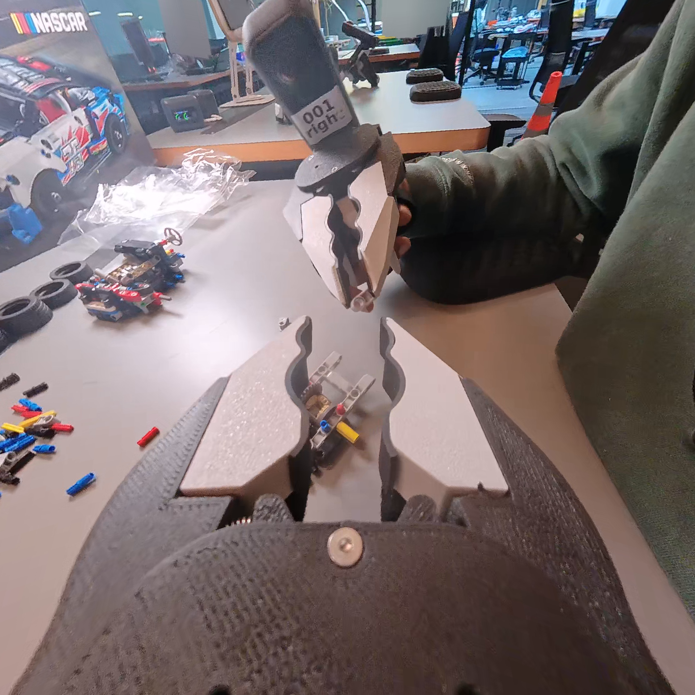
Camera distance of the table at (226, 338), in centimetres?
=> About 28.8 centimetres.
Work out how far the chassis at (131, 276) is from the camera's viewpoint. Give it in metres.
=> 0.317 metres from the camera.
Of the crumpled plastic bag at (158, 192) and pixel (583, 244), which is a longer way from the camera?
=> It's the crumpled plastic bag at (158, 192).
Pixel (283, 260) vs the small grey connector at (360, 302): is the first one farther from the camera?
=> Yep
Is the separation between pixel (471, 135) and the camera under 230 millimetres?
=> Nope
